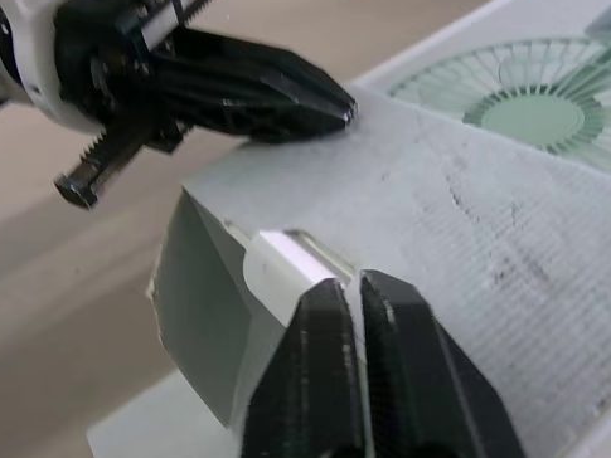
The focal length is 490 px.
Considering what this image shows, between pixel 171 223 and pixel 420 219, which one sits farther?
pixel 171 223

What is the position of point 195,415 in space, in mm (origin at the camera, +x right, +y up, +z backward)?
(-45, -77, -200)

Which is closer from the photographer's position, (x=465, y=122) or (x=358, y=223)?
(x=358, y=223)

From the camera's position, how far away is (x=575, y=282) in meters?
0.11

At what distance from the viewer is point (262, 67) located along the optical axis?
17.9 cm

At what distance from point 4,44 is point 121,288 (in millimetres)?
131

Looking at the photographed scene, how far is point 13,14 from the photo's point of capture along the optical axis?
0.17m

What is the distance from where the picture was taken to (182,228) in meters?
0.17

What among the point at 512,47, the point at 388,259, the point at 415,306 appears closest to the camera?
the point at 415,306

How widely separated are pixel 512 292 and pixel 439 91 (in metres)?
0.10

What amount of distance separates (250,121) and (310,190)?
4.2 centimetres

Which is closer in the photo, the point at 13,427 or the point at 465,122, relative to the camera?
the point at 465,122

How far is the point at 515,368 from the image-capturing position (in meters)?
0.10

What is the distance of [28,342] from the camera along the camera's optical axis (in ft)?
0.85

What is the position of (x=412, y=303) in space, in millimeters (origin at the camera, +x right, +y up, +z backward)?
(19, -13, -87)

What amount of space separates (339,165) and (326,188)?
1.1 centimetres

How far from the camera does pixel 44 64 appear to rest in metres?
0.18

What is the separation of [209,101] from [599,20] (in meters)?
0.15

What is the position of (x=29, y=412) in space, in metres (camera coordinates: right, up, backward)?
(-0.127, -0.084, -0.224)

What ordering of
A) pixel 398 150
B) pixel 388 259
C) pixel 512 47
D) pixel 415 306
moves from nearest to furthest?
pixel 415 306
pixel 388 259
pixel 398 150
pixel 512 47

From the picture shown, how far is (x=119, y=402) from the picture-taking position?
21.5 centimetres

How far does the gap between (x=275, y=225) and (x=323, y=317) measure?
0.07 metres

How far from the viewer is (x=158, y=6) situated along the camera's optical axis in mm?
177
